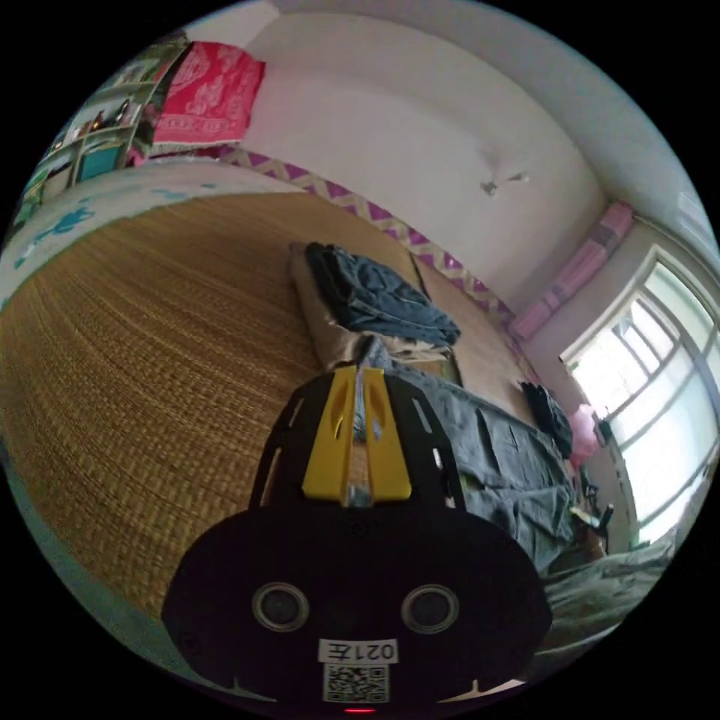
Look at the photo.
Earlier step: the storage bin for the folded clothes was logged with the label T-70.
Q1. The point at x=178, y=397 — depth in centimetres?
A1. approximately 19.5 cm

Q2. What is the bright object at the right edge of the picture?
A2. A window

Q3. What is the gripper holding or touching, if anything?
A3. Grey fabric, apparently a garment

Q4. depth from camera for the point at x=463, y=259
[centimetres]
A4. approximately 183.1 cm

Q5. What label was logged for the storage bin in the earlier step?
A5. The storage bin was logged with the label T-70.

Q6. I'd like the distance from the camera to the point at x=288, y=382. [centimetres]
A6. approximately 29.6 cm

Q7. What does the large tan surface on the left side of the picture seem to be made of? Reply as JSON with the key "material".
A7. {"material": "woven straw or bamboo"}

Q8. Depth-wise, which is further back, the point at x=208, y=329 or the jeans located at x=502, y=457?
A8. the jeans located at x=502, y=457

